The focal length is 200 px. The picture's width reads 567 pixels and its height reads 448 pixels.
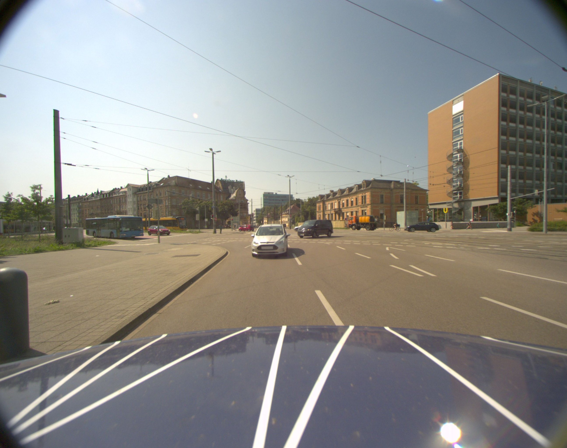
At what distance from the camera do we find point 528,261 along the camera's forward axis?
27.4ft

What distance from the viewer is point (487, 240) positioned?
17103mm

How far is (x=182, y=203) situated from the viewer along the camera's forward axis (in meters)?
66.3

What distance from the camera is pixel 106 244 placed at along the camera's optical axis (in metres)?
16.9

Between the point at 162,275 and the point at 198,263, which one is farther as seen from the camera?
the point at 198,263

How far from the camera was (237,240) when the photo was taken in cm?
2041

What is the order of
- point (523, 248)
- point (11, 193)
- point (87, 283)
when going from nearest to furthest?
point (87, 283) → point (523, 248) → point (11, 193)

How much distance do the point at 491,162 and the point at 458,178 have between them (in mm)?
7988

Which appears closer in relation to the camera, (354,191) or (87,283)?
(87,283)

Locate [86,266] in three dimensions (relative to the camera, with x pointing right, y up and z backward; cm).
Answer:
(-836, -172, -841)

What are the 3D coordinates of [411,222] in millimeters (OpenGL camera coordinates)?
(29959, 897, -47005)

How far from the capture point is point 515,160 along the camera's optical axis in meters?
52.3

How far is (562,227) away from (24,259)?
61.4 metres

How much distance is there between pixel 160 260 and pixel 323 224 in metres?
16.3

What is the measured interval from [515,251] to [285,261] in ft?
41.2

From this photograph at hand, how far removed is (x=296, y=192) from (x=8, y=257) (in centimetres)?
2311

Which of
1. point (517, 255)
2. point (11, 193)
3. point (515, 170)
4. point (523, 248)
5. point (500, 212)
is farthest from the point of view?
point (515, 170)

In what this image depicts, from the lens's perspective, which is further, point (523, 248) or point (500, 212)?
point (500, 212)

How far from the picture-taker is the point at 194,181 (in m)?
78.4

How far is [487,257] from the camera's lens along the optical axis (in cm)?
934

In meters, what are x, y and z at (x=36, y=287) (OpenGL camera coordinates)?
(-7.30, -1.79, -5.86)

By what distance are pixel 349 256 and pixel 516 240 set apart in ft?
57.3

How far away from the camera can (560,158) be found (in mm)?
57827
